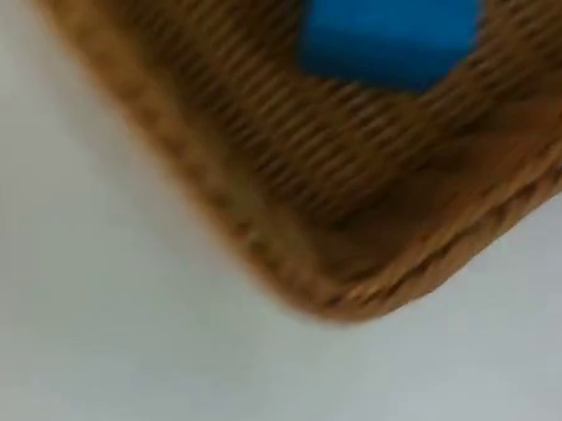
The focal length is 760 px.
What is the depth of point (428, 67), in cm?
25.7
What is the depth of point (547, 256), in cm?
30.7
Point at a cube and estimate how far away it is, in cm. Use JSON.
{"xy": [388, 37], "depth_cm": 23.7}
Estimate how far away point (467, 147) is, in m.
0.283
